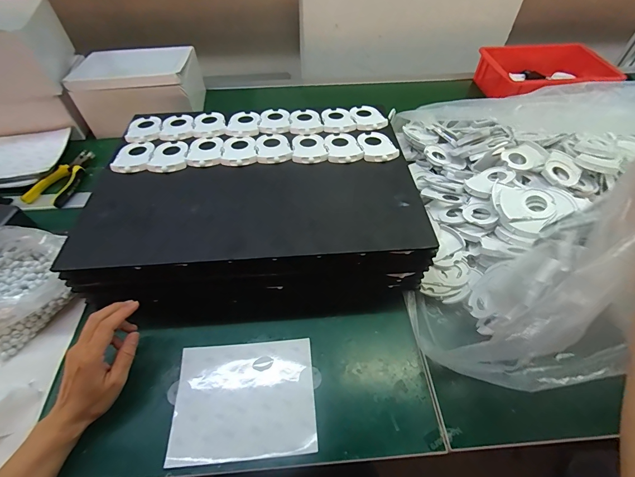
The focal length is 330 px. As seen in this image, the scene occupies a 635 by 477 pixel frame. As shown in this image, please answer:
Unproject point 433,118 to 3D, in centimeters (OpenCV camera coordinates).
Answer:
(25.6, -26.3, 71.5)

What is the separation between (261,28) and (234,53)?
189 mm

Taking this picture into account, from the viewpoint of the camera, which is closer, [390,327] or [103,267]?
[103,267]

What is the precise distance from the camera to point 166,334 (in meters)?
0.47

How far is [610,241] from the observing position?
0.31 meters

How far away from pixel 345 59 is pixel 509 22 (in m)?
0.57

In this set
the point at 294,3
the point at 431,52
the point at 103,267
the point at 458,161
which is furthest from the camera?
the point at 294,3

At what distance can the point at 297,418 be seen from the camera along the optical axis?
0.40 meters

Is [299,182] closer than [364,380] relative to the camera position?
No

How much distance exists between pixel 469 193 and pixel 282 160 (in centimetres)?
32.4

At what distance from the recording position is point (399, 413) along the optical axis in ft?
1.33

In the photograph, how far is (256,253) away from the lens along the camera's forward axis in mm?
405

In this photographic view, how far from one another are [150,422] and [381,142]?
0.53 meters

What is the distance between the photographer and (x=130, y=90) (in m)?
0.68

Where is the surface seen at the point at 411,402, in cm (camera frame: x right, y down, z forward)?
(11.9, 20.7, 41.1)

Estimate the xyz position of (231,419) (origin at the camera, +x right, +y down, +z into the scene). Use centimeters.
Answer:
(-10.7, 22.5, 40.5)

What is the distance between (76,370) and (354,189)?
411 millimetres

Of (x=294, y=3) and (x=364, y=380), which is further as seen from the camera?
(x=294, y=3)

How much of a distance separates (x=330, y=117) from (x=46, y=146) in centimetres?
57.4

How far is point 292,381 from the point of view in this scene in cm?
42.9

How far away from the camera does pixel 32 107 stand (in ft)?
2.15

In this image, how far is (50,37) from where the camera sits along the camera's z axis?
0.67 meters

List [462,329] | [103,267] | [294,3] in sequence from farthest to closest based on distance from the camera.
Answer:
[294,3]
[462,329]
[103,267]
